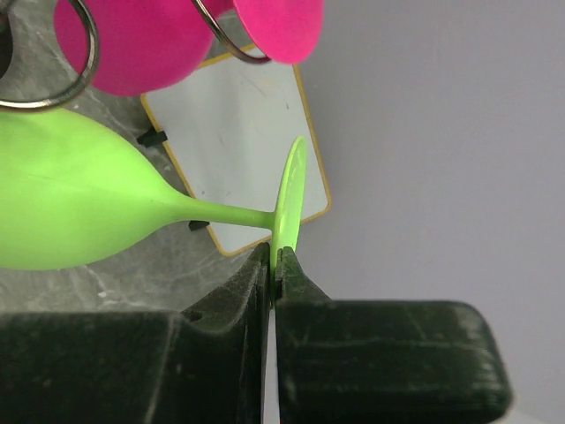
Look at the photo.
Input: Can you measure point 222,233 to point 508,158, in millimetres?
Output: A string stretched from point 222,233 to point 508,158 would measure 425 millimetres.
Input: Looking at this photo, what's the depth of point 305,252, in millimetres?
Output: Point 305,252 sits 730 millimetres from the camera.
Input: Of the two, point 73,87 and point 91,271, which is closest to the camera?
Output: Checking point 73,87 against point 91,271, the one with less depth is point 73,87.
